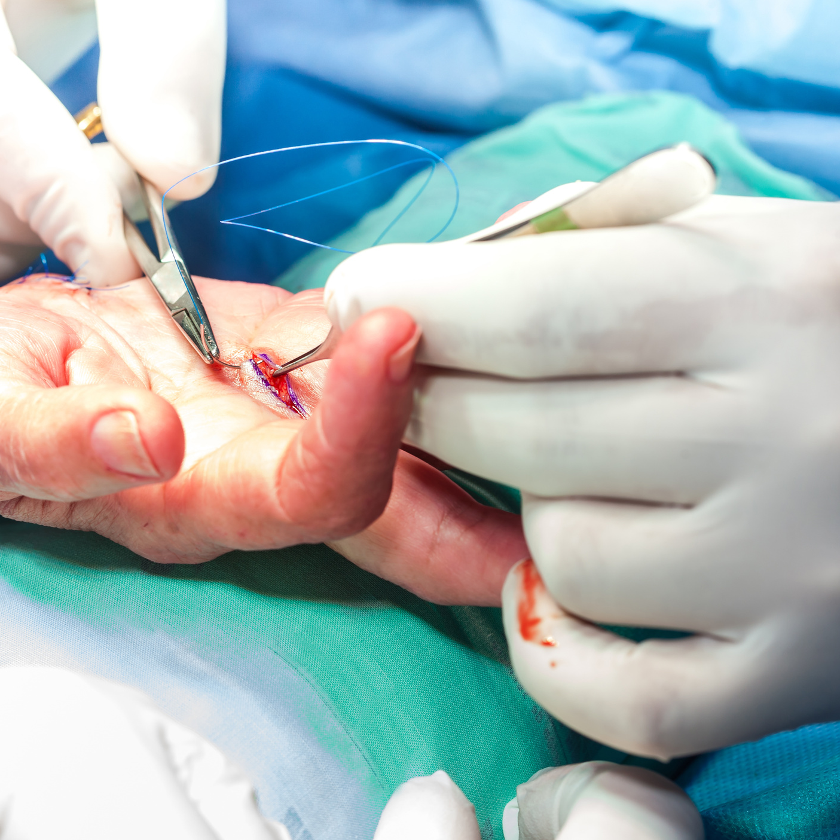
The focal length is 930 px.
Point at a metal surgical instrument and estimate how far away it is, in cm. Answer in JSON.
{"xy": [594, 208], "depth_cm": 25.7}
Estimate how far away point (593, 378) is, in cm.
25.8
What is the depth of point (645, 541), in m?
0.252
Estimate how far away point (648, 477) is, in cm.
25.1
